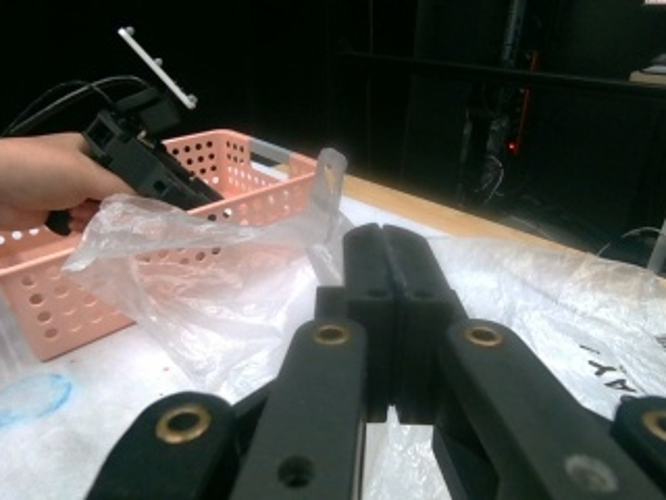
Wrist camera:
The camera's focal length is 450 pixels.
**Does the point at (217, 171) appear closer to the camera than the point at (652, 67) in this picture?**
Yes

**The point at (513, 151) vs the point at (19, 61): is the first one farther from the camera?**
Yes

**In the actual world, the point at (658, 142) is how far from the point at (513, 151)? Use m. Roughly is fine.**
About 0.60 m

**The point at (359, 184) closer than 0.9 m to the lens?**
Yes

**please estimate depth for the point at (417, 376)
Use m. Roughly is fine.**
About 0.08 m

**How far off is the point at (658, 142) from whoever took this picture? Use m. Roughly is fine.**
About 1.44 m

**What is the distance between the point at (19, 61) and the point at (652, 67), measured point to point? Use m. Roughly is fine.**
About 1.49 m

